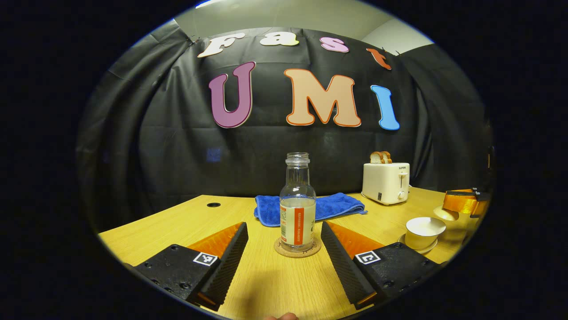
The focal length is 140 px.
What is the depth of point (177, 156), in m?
0.535
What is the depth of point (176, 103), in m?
0.504
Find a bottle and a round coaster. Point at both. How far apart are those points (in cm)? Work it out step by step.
Bottle: at (298, 192), depth ≈ 19.8 cm
Round coaster: at (308, 252), depth ≈ 18.9 cm
Offset across the image ≈ 12.2 cm
Depth offset = 19.8 − 18.9 = 0.9 cm
Distance = √(offset across the image² + depth offset²) = √(12.2² + 0.9²) = 12.2 cm
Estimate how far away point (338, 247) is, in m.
0.089
